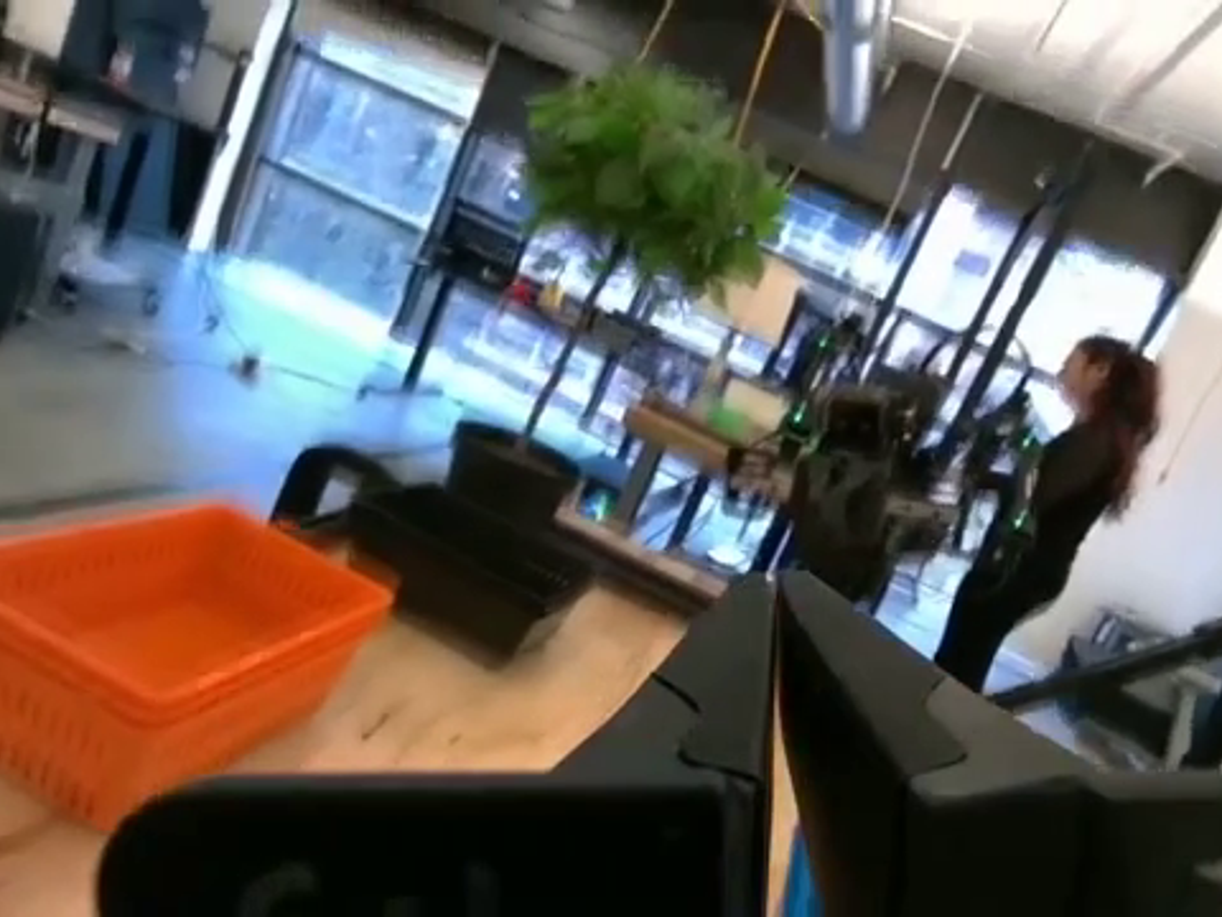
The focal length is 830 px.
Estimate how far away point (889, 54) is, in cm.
440.6
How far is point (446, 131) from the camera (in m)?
4.652
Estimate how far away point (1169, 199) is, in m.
4.349
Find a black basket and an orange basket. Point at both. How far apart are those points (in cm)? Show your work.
Black basket: at (474, 571), depth ~ 54.8 cm
Orange basket: at (141, 638), depth ~ 39.7 cm
Offset in the image plane ~ 12.3 cm
Depth offset = 54.8 - 39.7 = 15.1 cm
Total distance = sqrt(offset in the image plane**2 + depth offset**2) = sqrt(12.3**2 + 15.1**2) = 19.5 cm
